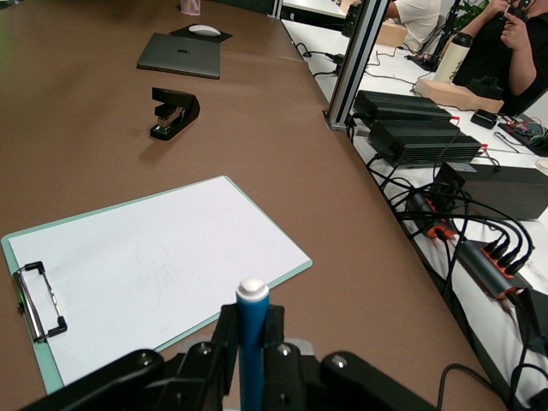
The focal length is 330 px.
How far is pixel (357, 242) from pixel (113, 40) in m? 0.939 meters
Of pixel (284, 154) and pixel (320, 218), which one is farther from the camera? pixel (284, 154)
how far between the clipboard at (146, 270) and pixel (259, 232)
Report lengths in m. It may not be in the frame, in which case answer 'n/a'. 0.159 meters
